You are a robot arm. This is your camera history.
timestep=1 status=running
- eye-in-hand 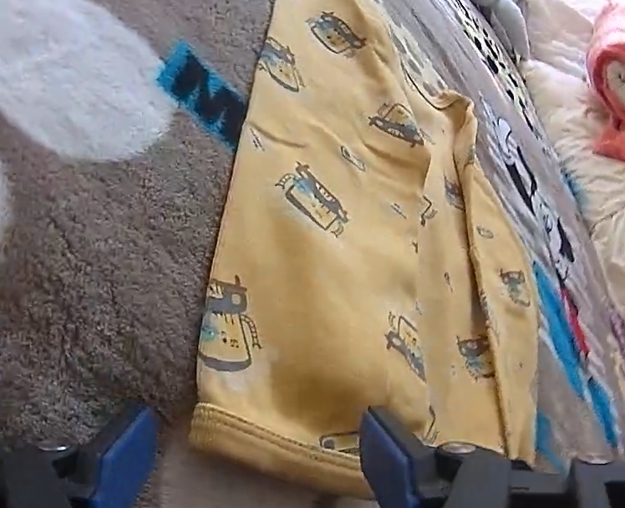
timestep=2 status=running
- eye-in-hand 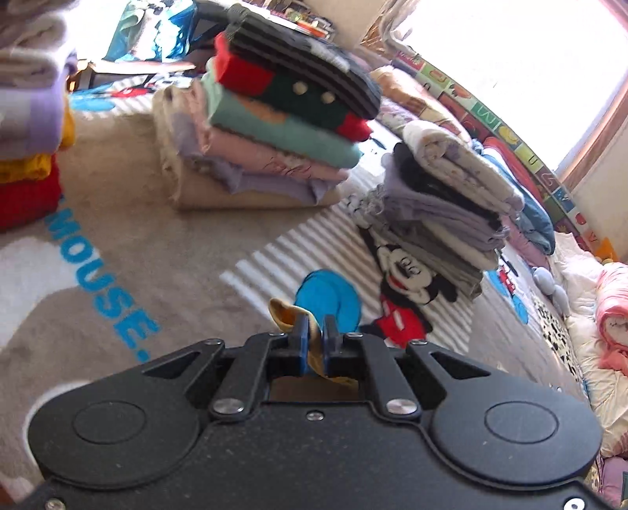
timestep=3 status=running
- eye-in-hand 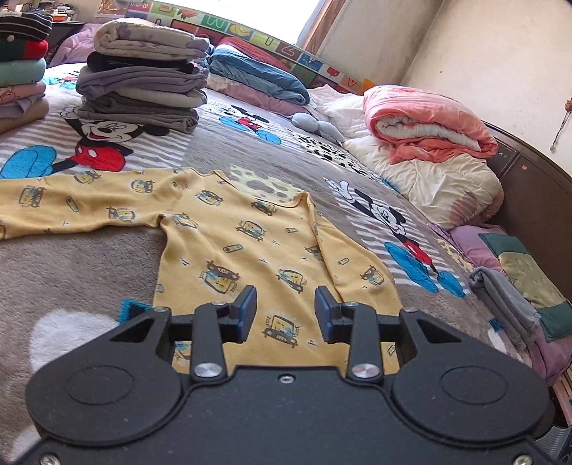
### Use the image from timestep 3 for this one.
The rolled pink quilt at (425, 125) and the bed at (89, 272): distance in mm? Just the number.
1117

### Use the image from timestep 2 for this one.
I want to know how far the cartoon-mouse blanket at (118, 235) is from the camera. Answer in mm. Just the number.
219

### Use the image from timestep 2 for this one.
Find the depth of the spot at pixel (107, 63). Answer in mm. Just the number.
663

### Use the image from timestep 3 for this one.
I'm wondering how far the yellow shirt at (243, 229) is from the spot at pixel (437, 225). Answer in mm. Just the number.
723

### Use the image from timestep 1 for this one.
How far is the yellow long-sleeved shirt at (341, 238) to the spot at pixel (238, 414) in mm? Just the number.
88

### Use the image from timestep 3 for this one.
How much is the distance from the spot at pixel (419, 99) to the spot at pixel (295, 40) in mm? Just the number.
1134

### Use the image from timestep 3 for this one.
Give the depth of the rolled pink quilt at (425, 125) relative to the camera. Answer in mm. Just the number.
907

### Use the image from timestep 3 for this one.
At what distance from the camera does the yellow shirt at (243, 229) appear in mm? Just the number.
301

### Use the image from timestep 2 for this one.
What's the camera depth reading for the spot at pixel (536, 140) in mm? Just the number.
1317

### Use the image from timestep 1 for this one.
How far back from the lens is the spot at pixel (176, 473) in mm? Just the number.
150

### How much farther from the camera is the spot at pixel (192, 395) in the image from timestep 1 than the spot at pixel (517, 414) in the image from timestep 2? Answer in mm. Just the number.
116

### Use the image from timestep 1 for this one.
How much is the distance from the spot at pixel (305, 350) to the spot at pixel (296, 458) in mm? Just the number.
35

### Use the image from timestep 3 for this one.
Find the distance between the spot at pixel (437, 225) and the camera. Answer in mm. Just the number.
781

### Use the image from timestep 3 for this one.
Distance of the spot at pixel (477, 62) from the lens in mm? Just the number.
1130

